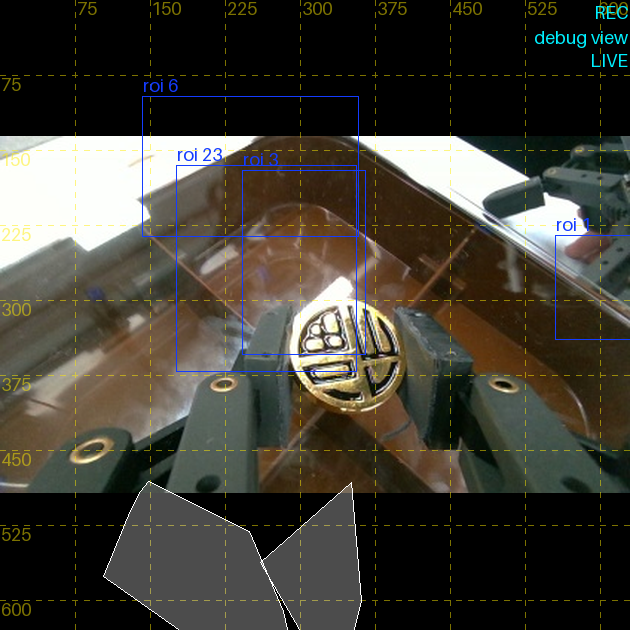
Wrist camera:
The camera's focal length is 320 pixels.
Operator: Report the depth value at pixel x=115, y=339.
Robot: The camera sees pixel x=115, y=339 at a depth of 178 mm.
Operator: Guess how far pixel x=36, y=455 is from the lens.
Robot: The estimated depth of pixel x=36, y=455 from the camera is 149 mm.
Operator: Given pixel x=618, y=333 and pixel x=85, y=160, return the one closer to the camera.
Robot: Between pixel x=618, y=333 and pixel x=85, y=160, the lens is nearest to pixel x=618, y=333.
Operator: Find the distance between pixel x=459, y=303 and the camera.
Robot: The range from the camera to pixel x=459, y=303 is 209 mm.
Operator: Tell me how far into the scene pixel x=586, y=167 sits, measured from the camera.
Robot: The estimated depth of pixel x=586, y=167 from the camera is 223 mm.
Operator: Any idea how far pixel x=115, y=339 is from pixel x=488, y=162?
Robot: Between pixel x=115, y=339 and pixel x=488, y=162, the distance is 342 mm.
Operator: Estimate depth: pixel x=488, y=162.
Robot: The estimated depth of pixel x=488, y=162 from the camera is 304 mm.
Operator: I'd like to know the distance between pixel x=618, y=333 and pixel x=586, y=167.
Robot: Straight-line distance, pixel x=618, y=333 to pixel x=586, y=167: 138 mm.
